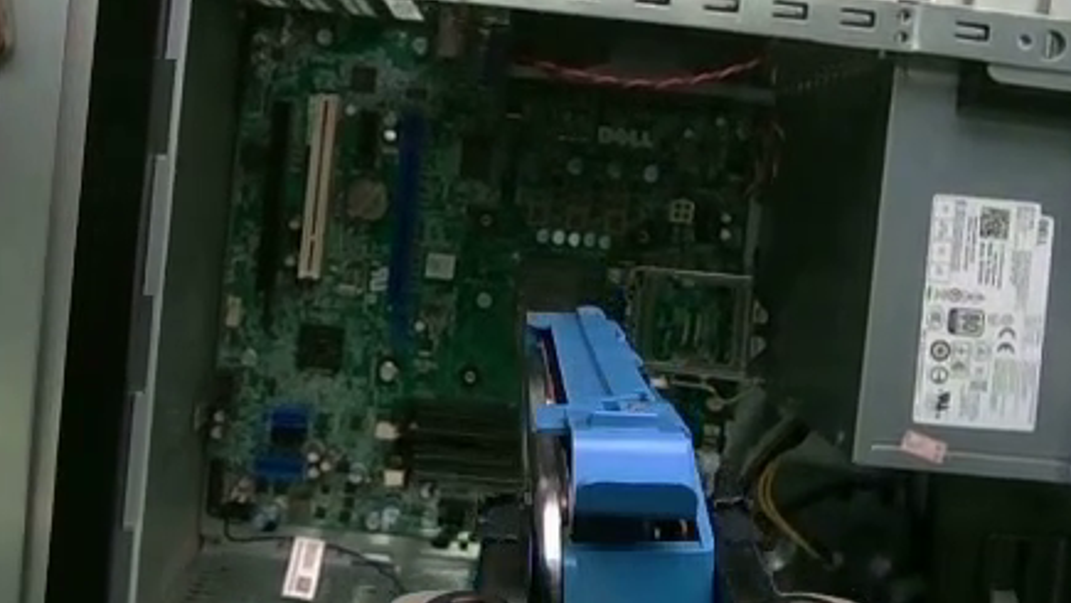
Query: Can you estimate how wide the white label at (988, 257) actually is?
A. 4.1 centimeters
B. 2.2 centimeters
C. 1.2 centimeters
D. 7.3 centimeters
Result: A
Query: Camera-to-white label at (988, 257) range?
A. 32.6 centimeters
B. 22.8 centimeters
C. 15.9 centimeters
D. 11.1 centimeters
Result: A
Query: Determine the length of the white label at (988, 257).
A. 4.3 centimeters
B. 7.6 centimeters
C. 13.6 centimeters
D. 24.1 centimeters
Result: B
